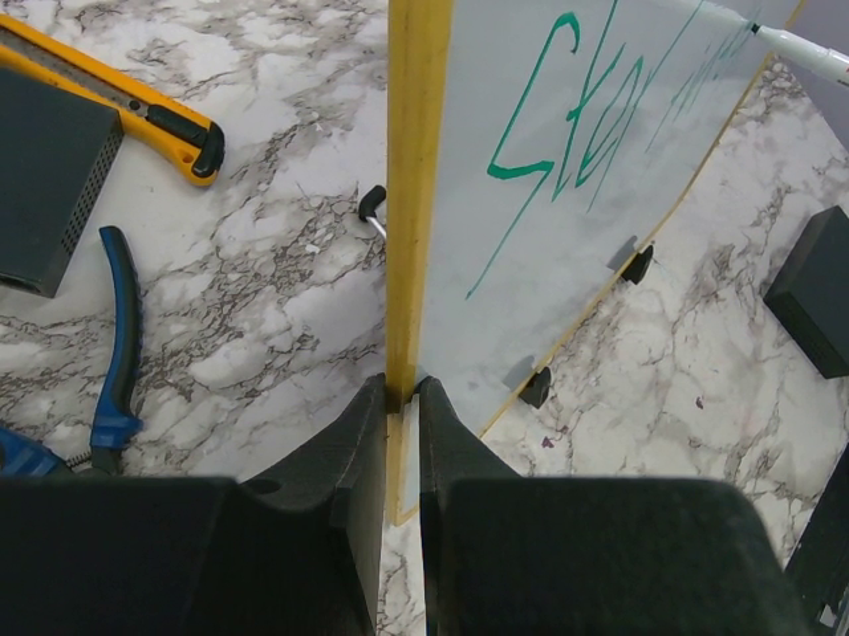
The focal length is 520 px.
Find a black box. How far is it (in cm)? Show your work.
Position in the image: (60, 138)
Edge pixels: (61, 90), (61, 278)
Apparent size = 278 - 90 = 188 px
Real size ≈ 9.5 cm
Distance from the camera = focal length · real size / apparent size = 520 · 9.5 / 188 = 26.3 cm
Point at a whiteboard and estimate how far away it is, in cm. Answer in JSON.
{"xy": [588, 109], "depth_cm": 11.6}
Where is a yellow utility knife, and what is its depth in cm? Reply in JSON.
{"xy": [190, 139], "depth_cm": 28.2}
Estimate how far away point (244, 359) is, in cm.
28.0
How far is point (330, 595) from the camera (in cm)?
6.1
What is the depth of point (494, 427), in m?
0.330
